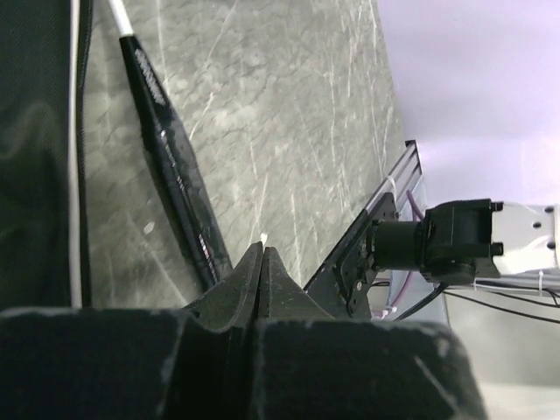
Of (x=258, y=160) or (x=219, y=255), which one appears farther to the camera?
(x=258, y=160)

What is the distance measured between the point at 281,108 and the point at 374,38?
0.973 feet

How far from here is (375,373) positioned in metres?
0.031

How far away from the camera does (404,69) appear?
1.919 ft

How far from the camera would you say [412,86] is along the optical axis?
1.947 ft

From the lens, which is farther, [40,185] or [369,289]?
[369,289]

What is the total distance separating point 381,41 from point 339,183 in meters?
0.293

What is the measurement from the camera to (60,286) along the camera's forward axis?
0.543 feet

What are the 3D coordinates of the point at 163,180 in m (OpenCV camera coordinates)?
(-0.064, -0.017, 0.189)

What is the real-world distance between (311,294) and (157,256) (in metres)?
0.177

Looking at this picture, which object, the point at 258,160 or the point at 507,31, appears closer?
the point at 258,160

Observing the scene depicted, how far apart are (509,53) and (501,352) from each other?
27.52 inches

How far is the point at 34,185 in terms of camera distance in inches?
6.23

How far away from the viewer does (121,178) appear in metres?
0.191

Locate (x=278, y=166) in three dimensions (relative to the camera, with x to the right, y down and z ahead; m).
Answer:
(0.000, -0.041, 0.308)

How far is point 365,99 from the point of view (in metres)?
0.475

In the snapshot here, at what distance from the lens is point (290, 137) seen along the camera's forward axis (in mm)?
325
